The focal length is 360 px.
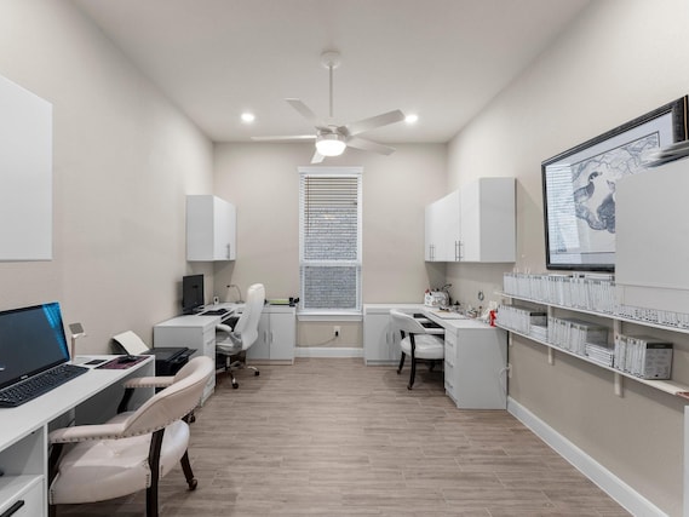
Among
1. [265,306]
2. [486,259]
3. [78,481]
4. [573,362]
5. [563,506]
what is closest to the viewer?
[78,481]

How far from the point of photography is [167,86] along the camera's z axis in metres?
3.53

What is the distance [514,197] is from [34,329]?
3.77 meters

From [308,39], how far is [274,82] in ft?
2.52

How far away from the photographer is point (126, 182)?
2.96 metres

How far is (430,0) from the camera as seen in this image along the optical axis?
7.99ft

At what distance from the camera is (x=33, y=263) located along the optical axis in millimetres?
2037

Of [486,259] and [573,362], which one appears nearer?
[573,362]

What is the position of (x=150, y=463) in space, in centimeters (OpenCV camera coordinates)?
(-94, 99, 170)

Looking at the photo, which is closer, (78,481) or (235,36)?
(78,481)

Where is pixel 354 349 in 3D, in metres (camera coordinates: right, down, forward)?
(0.13, 1.34, 5.31)

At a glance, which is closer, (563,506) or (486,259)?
(563,506)

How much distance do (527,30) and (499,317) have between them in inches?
93.7

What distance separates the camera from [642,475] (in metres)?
2.08

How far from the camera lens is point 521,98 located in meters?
3.38

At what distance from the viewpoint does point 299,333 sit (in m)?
5.28

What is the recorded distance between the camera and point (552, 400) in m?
2.91

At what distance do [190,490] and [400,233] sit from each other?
411cm

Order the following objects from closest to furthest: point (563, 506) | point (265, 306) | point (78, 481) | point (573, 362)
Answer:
point (78, 481), point (563, 506), point (573, 362), point (265, 306)

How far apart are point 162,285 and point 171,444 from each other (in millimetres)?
2163

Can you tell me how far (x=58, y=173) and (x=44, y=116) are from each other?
654 millimetres

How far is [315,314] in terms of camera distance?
530 centimetres

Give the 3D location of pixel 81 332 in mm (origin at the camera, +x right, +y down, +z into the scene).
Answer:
(-1690, 476, 2239)
